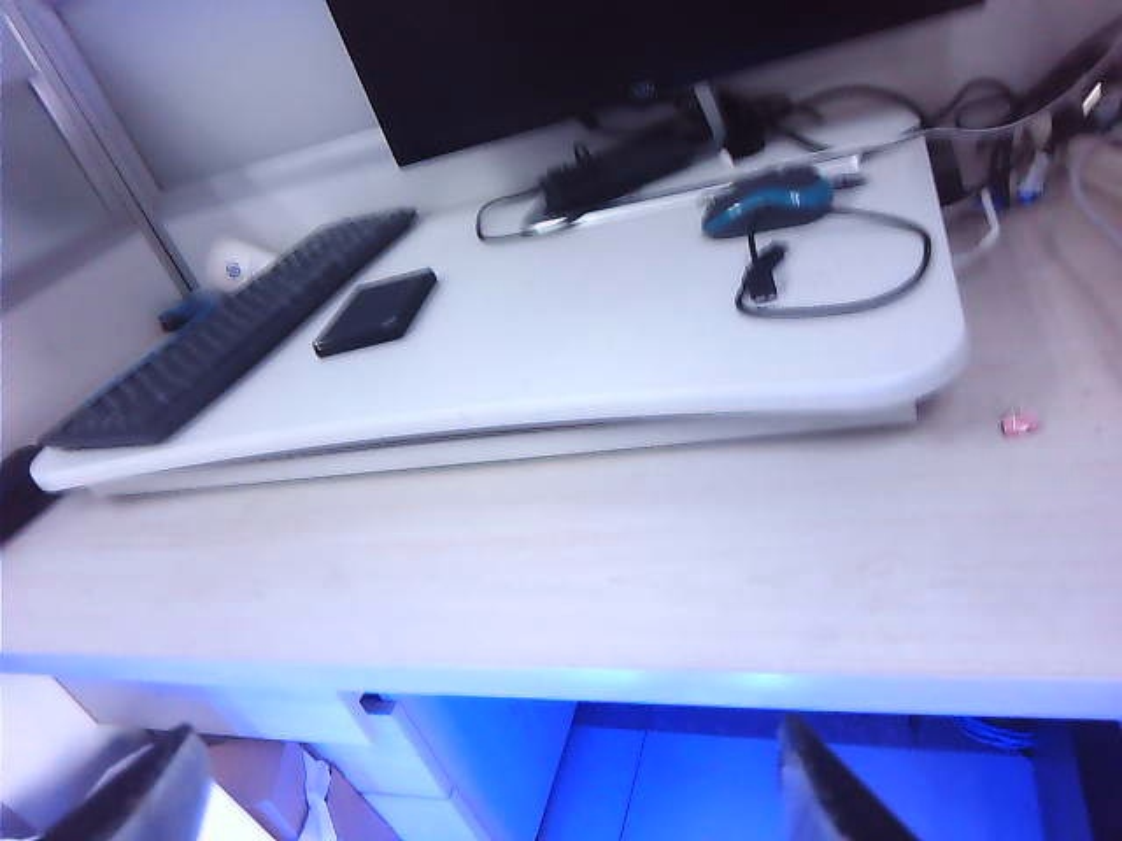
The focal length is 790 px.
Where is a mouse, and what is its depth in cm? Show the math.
Position in the image: (789, 197)
Edge pixels: (703, 214), (832, 188)
Size in pixels = sqrt((832 - 703)**2 + (214 - 188)**2) = 132 px
Physical size ~ 9.3 cm
Depth = focal length * physical size / size in pixels = 790 * 9.3 / 132 = 55.7 cm
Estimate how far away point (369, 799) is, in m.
0.93
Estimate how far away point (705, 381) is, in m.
0.45
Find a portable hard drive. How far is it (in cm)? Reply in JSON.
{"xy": [379, 310], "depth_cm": 68.2}
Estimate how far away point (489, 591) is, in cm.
45.1
